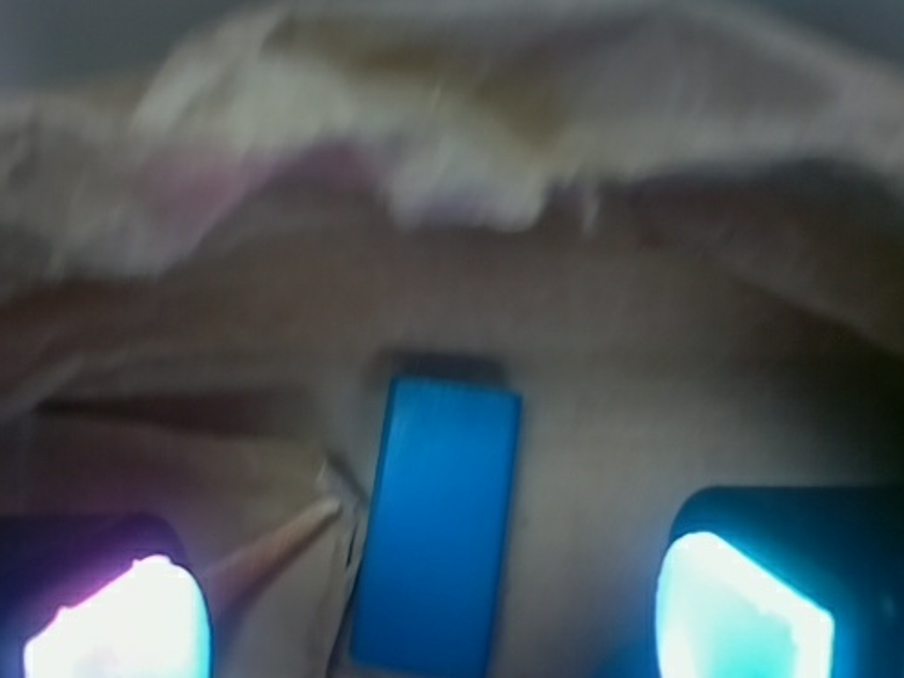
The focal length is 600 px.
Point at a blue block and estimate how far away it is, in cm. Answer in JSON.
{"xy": [436, 523], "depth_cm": 13.2}
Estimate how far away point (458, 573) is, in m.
0.130
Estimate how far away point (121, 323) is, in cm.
13.8
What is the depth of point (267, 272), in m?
0.138
